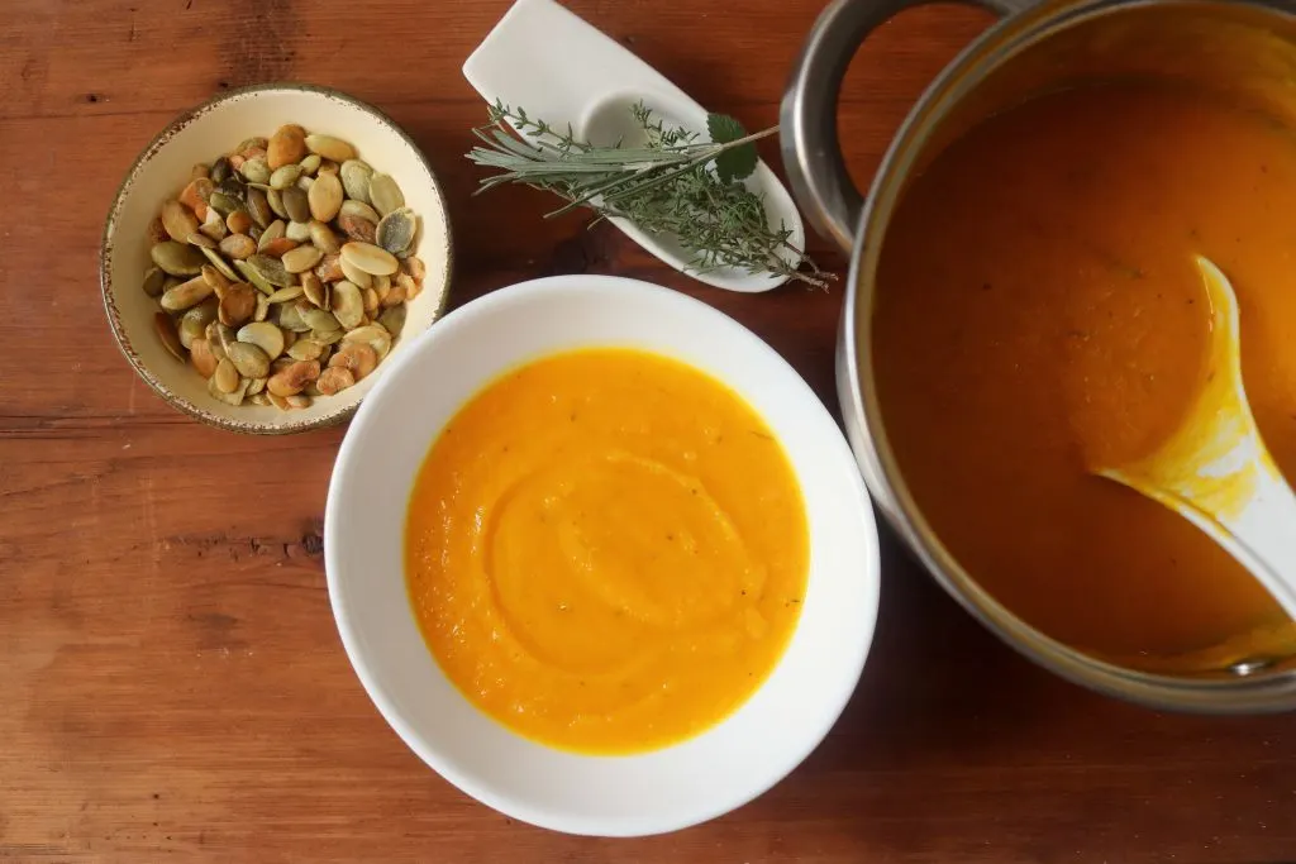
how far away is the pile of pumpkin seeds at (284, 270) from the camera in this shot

43.6cm.

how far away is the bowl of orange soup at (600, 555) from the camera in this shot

41.3cm.

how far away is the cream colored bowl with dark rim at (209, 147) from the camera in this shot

43.5cm.

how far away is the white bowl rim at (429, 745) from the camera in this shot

39.6cm.

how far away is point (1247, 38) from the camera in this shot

35.6cm.

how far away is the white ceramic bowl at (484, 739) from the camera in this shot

41.3cm.

